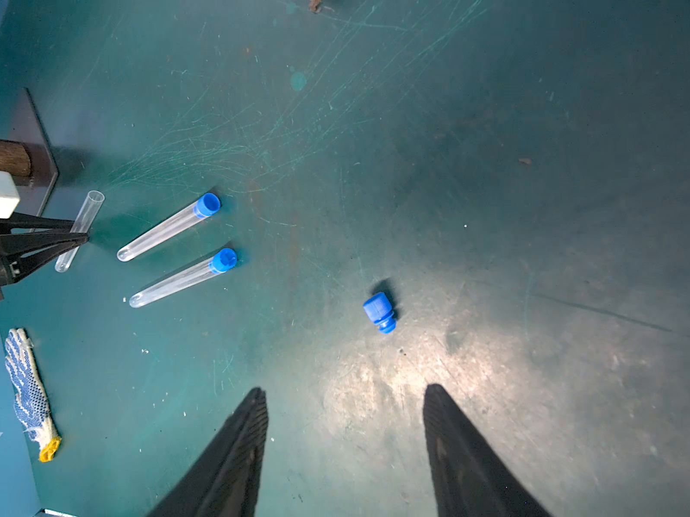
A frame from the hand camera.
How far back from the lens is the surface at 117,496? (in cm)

39.1 centimetres.

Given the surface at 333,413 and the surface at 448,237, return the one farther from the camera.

The surface at 333,413.

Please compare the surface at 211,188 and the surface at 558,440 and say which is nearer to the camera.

The surface at 558,440.

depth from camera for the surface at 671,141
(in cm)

12.0 centimetres.

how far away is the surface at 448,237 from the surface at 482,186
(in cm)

3.0 centimetres.

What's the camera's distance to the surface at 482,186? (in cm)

15.2 centimetres.

